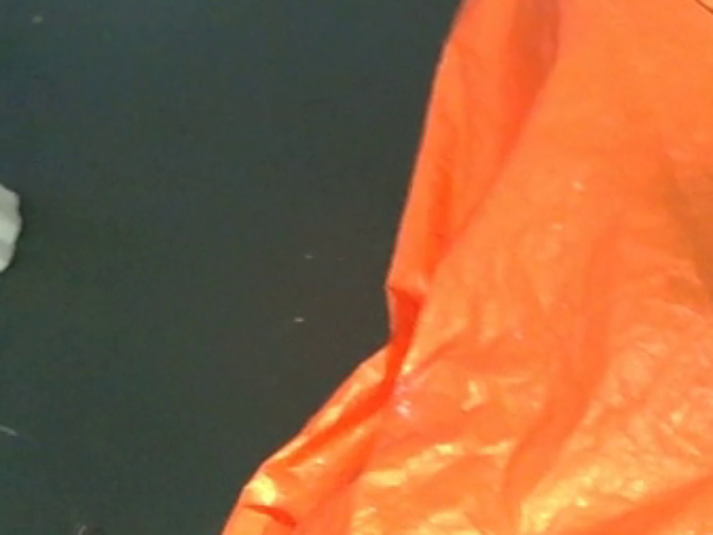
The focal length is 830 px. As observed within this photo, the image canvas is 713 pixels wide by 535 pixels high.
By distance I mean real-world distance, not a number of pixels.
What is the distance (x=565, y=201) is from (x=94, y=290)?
1.050 feet

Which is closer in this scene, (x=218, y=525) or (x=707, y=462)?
(x=707, y=462)

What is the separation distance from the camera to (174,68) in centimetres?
50.5

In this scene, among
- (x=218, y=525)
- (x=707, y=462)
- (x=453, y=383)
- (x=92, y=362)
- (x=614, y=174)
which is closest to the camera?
(x=707, y=462)

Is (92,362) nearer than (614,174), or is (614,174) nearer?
(614,174)

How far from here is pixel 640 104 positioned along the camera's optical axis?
0.22 m

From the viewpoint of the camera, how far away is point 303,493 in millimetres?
315

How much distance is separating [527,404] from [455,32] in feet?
0.58

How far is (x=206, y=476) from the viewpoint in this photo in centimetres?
39.1

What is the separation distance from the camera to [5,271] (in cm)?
52.2

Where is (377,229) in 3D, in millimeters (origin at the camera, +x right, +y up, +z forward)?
(10, 18, 390)

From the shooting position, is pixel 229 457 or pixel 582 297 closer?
pixel 582 297

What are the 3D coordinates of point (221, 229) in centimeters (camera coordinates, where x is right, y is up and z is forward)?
(-7.1, 2.0, 44.0)

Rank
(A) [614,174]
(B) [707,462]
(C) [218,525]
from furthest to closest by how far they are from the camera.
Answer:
1. (C) [218,525]
2. (A) [614,174]
3. (B) [707,462]

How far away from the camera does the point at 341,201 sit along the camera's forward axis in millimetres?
406

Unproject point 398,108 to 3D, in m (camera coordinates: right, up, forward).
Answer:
(0.021, 0.077, 0.408)

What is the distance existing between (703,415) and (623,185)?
65 mm

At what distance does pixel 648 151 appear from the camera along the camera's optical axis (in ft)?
0.72

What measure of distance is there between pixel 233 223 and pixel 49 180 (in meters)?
0.16

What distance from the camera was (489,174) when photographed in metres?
0.32

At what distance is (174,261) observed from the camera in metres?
0.45

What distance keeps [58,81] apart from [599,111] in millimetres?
436

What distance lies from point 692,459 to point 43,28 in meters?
0.54
